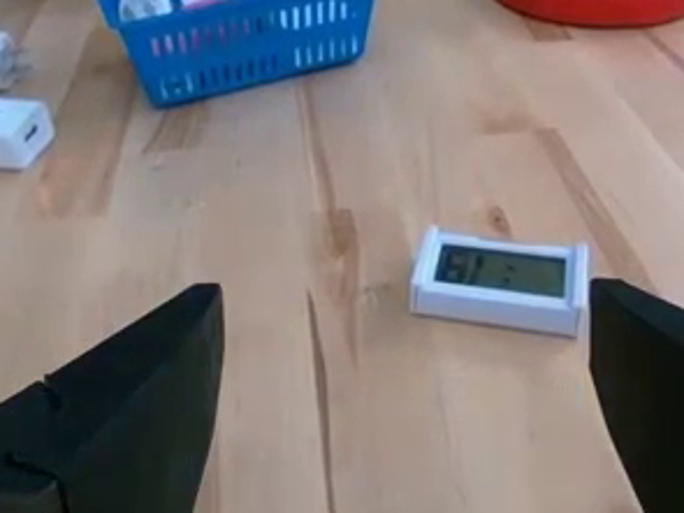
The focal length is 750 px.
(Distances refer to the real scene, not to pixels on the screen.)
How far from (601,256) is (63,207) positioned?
0.782ft

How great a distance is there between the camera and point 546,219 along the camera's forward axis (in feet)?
1.058

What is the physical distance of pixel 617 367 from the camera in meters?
0.098

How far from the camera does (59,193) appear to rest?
358 mm

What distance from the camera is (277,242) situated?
32.2 centimetres

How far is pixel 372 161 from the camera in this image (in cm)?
36.3

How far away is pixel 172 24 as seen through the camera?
0.376 metres

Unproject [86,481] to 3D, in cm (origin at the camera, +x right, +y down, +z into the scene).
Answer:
(-2.1, 1.8, 6.4)

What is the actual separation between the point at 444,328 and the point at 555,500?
0.242 ft

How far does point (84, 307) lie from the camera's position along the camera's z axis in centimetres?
30.0

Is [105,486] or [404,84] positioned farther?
[404,84]

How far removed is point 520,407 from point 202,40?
0.817 feet

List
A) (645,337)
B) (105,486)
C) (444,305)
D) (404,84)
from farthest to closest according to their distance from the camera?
(404,84) → (444,305) → (645,337) → (105,486)

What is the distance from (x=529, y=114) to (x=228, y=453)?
0.778 feet

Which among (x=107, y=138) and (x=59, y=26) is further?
(x=59, y=26)

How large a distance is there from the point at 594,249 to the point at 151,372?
25.9cm

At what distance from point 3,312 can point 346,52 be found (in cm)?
23.4

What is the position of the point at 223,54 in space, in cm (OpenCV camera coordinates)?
(-6.3, -10.8, 39.9)

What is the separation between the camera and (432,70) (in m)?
0.430

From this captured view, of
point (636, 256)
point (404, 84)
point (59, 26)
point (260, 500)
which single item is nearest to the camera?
point (260, 500)

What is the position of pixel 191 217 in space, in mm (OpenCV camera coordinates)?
(-67, -18, 339)

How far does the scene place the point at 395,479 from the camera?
235mm

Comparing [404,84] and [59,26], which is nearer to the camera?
[404,84]
